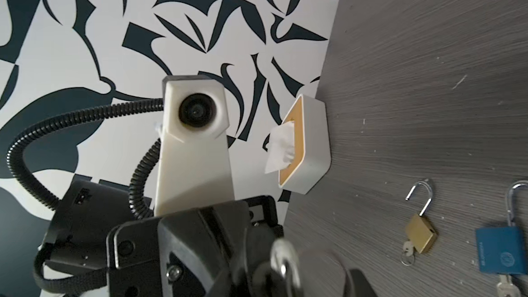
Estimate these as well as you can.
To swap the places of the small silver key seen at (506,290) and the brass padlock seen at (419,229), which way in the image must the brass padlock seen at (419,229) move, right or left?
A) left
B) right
B)
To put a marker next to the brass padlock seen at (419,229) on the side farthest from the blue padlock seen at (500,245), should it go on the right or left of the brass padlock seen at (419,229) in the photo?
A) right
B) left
B)
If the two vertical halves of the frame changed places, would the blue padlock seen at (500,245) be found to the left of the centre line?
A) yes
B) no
A)
